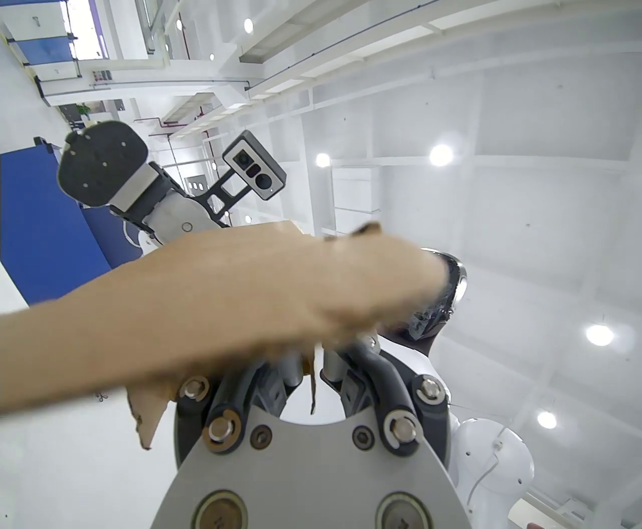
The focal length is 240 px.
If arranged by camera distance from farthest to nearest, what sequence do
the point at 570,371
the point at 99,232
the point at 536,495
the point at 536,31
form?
1. the point at 536,495
2. the point at 570,371
3. the point at 536,31
4. the point at 99,232

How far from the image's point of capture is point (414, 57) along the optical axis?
4521 mm

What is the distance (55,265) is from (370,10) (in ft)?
21.40

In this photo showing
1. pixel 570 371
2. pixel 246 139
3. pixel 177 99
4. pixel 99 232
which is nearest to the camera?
pixel 246 139

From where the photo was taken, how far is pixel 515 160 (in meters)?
4.10

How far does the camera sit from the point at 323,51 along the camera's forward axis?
491.2 cm

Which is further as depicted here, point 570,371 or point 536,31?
point 570,371

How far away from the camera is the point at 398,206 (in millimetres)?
5634

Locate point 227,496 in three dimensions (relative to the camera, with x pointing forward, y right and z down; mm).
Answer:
(50, -19, 50)

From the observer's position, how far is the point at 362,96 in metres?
5.46

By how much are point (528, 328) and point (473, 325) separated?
1.00m

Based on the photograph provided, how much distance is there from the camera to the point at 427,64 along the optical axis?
4438 mm

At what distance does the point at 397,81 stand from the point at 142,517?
743.2cm

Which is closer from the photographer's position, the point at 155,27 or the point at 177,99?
the point at 155,27

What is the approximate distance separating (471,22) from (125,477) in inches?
303.65

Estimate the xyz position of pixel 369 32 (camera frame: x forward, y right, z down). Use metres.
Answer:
(4.304, 1.081, -4.554)

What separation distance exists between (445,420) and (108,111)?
31.296ft

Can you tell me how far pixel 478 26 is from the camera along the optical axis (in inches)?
144.61

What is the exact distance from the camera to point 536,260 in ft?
14.09

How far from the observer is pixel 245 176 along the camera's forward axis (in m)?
0.25

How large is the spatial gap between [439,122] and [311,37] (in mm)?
3560

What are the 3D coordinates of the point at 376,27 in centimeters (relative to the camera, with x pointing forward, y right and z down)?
(420.8, 119.5, -458.1)

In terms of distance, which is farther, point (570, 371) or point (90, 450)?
point (570, 371)
